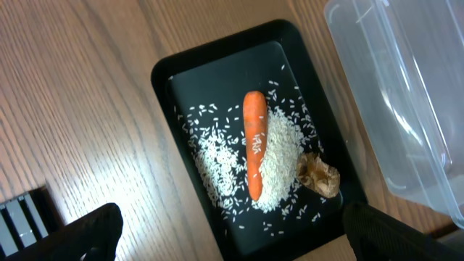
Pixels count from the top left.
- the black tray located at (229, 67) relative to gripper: 0.6 centimeters left, 1.0 centimeters up and 24.4 centimeters forward
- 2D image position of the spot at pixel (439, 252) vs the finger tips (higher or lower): lower
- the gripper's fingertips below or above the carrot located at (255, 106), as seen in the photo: below
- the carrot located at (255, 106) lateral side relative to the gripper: right
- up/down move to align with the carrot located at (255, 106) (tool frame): 2.7 centimeters down
